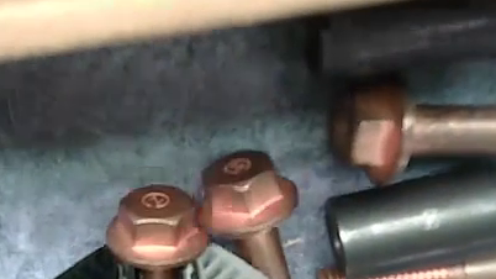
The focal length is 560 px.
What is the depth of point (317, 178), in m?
0.119
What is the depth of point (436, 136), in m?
0.104
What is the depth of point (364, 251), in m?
0.108
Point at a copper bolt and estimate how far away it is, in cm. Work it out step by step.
Position in the image: (248, 199)
Edges: (200, 220), (277, 223)
Size in the image = √((277 − 200)² + (223 − 220)²) = 77 px
Actual size ≈ 1.4 cm
Distance from the camera = focal length × actual size ÷ size in the image = 560 × 1.4 ÷ 77 = 10.2 cm
